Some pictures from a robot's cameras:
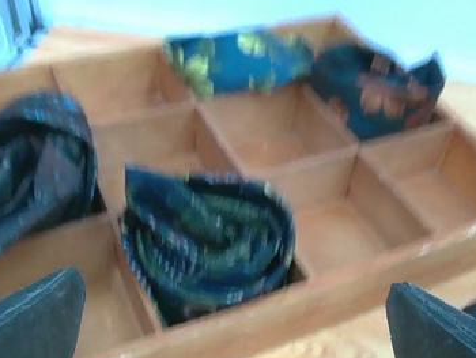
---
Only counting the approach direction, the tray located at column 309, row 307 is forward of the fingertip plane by 2.7 inches.
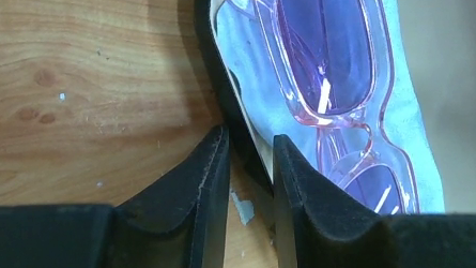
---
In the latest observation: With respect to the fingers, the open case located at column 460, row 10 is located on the right.
